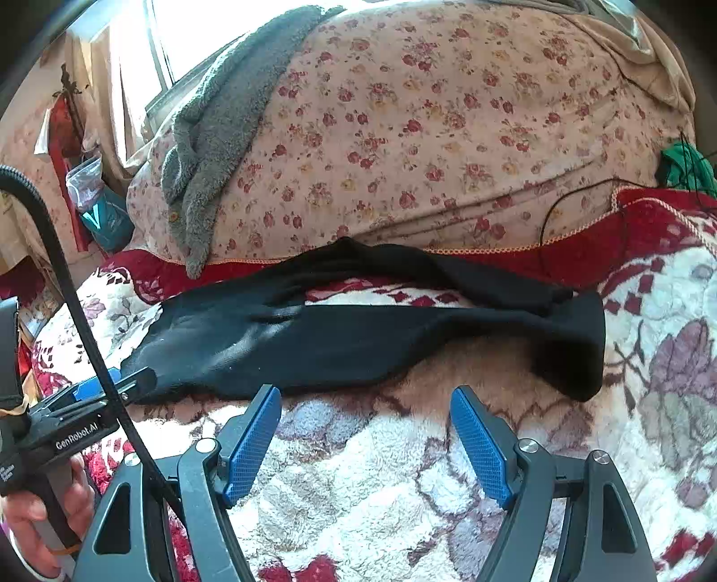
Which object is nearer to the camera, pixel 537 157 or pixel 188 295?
pixel 537 157

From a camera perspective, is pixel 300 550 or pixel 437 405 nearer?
pixel 300 550

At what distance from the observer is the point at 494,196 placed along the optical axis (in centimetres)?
33.9

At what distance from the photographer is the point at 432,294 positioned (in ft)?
1.031

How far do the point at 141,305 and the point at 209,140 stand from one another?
428mm

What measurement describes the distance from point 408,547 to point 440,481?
4.9cm

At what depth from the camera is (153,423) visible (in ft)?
0.761

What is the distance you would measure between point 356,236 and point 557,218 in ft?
1.061

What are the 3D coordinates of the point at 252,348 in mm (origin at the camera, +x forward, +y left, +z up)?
(268, 111, -32)

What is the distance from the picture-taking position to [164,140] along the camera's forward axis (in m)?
0.520

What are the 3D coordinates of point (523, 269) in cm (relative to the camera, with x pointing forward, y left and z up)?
(33.4, -22.7, 6.6)

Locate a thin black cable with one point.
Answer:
(571, 193)

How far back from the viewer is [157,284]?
0.569 metres

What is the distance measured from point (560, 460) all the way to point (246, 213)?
0.585 m

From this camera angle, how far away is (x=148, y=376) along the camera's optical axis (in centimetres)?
16.3

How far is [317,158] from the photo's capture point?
44.0 cm

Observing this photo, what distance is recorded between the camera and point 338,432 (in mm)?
190

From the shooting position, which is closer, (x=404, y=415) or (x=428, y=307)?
(x=404, y=415)
